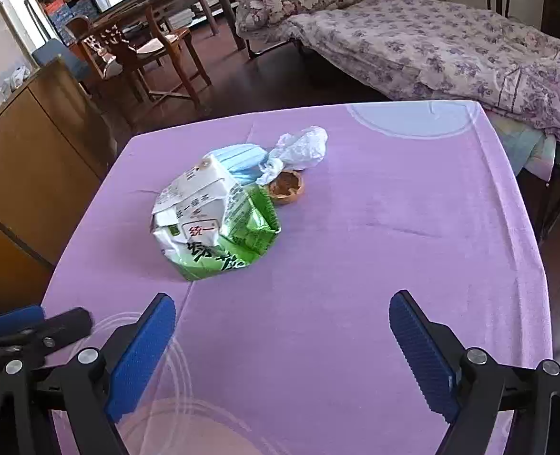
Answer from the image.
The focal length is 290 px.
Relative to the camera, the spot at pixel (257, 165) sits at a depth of 9.2 inches.
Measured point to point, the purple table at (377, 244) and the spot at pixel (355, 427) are 4.8 inches apart.
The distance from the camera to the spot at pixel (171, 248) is 7.6 inches.
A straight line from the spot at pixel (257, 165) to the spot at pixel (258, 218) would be 2.3 inches long.
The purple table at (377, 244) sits 7.8 inches from the camera.
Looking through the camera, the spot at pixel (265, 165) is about 9.4 inches away.
